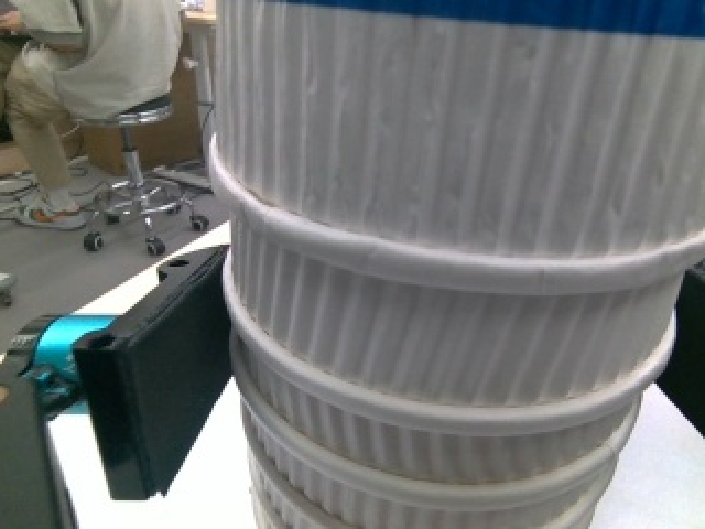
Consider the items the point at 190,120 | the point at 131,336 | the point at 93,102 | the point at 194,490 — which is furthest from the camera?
the point at 190,120

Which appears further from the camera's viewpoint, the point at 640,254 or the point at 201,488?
the point at 201,488

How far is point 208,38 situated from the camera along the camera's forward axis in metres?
1.90

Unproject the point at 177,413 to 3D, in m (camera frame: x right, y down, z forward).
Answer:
(-0.026, 0.022, 0.074)

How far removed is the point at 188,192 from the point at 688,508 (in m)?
2.11

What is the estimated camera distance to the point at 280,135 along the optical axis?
0.145ft

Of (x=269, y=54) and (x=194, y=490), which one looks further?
(x=194, y=490)

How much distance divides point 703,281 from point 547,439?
0.154 feet

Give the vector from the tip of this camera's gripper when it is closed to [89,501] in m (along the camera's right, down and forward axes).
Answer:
(-0.159, 0.119, 0.154)

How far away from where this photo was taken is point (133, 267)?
5.390 feet

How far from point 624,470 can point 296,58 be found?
331mm

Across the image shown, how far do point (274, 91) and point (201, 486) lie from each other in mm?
280

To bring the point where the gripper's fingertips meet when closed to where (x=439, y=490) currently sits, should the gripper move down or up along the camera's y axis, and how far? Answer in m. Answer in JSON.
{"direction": "down", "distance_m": 0.019}

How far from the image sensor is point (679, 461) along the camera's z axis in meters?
0.29

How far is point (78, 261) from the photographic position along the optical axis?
1670 millimetres

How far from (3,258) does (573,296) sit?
200.9 centimetres

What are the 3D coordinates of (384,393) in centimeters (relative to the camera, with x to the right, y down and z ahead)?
(0.3, 1.3, 5.0)

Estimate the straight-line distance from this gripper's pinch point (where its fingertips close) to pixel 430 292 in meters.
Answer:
0.07

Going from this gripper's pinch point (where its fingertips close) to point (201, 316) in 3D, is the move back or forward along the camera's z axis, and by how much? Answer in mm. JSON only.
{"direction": "back", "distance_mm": 32}

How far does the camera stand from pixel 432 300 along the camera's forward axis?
0.04 m

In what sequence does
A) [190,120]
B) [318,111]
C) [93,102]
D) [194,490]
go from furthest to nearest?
[190,120]
[93,102]
[194,490]
[318,111]

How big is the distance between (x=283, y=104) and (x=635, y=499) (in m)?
0.32

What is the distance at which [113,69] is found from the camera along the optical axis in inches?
57.24

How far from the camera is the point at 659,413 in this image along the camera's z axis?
0.32 metres

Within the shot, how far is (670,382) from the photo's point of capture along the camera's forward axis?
3.30 inches

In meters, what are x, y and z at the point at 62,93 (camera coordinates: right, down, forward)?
(-0.852, -0.505, 1.480)

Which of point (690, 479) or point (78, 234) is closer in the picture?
point (690, 479)
